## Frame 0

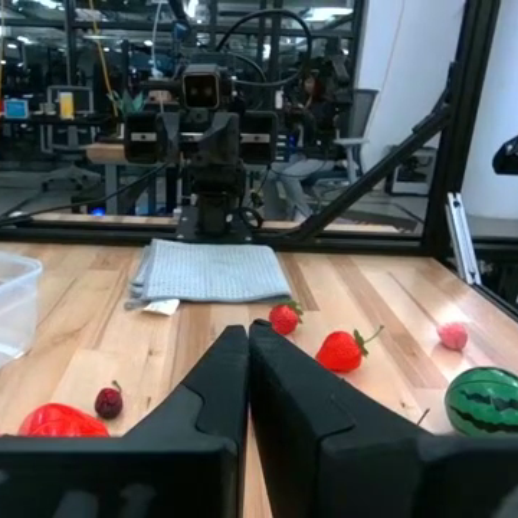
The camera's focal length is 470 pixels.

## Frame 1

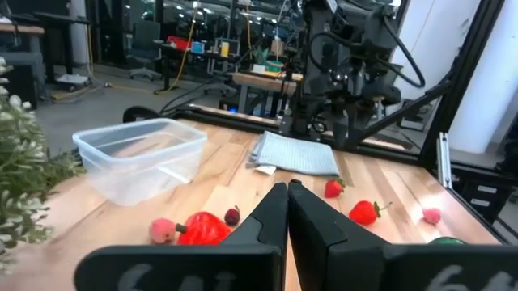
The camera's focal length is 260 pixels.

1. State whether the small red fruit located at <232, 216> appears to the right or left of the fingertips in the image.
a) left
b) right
a
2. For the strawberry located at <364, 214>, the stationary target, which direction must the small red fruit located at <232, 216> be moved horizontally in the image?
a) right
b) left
a
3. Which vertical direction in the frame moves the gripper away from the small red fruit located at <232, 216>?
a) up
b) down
a
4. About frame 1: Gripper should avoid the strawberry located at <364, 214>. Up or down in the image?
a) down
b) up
b
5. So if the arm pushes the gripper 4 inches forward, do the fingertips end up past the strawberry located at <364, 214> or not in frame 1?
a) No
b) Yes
a
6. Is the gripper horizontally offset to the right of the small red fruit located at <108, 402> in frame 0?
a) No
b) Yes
b
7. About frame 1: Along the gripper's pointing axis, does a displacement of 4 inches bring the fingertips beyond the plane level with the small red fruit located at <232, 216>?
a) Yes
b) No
b
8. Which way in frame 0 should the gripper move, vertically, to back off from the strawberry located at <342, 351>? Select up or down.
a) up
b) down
a
